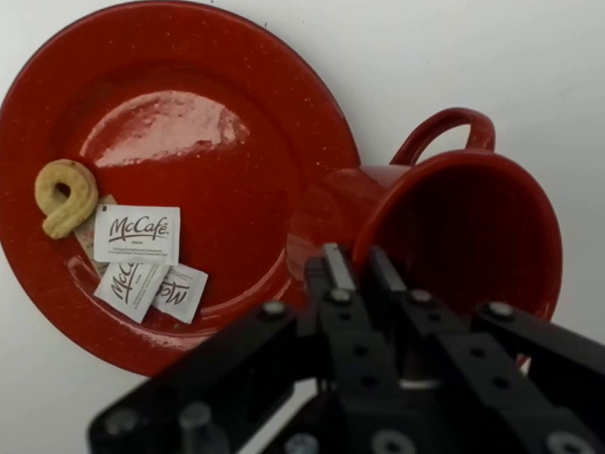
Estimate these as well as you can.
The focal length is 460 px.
<question>Is point 118,119 further back in the scene than point 183,429?
Options: Yes | No</question>
<answer>Yes</answer>
<question>Is point 111,29 further back in the scene than point 108,342?
Options: No | Yes</question>
<answer>No</answer>
<question>Is point 450,261 further back in the scene than point 130,388?
Options: Yes | No</question>
<answer>No</answer>
<question>Say the depth of point 361,315.
Options: 21.0 centimeters | 4.1 centimeters | 7.0 centimeters | 12.1 centimeters</question>
<answer>12.1 centimeters</answer>
<question>Find the distance between point 183,429 and point 130,388.
Options: 60.2 centimeters | 32.4 centimeters | 17.4 centimeters</question>
<answer>32.4 centimeters</answer>
<question>need distance point 361,315 to point 111,29
Options: 12.2 centimeters | 25.6 centimeters</question>
<answer>25.6 centimeters</answer>
